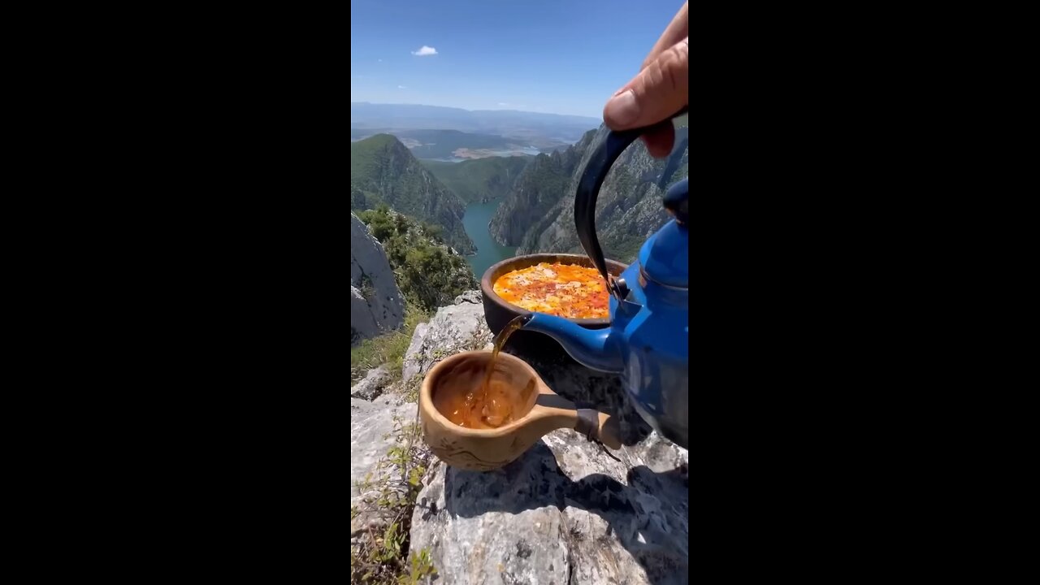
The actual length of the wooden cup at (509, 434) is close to 0.155m.
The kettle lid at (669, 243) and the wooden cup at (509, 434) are 0.186m apart.
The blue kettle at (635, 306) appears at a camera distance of 0.439m.
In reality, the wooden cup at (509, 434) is 0.087m wide.
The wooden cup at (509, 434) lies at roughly 0.448m from the camera.
